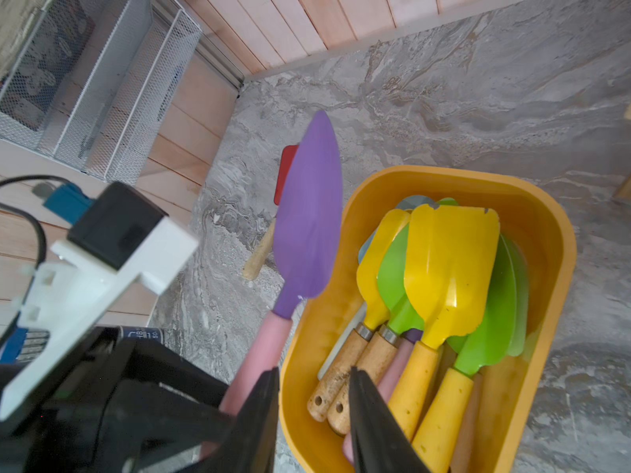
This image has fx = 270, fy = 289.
(1) Looking at this photo, what's the depth of the point at (598,234)? Give it in cm.
Solution: 19.6 cm.
(2) Estimate how far from the lens the point at (113,86) is. Give it in cm.
Solution: 49.5 cm.
(3) Checking: how far is the point at (243,142) from my camera right now? Give it in cm.
Solution: 53.9 cm.
(4) I'd like the distance from the camera to the point at (249,132). Give it in cm.
Solution: 54.0 cm.
(5) What distance is the point at (434,401) from the camera at? Give it in cm.
Solution: 18.9 cm.
(6) How much distance separates the camera from the point at (585,336)? Give it in cm.
Solution: 18.5 cm.
(7) Let me know the depth of the point at (434,244). Give it in cm.
Solution: 20.7 cm.
(8) Estimate the distance that separates the point at (113,86) and the point at (243,142). Give it in cm.
Solution: 25.2 cm.
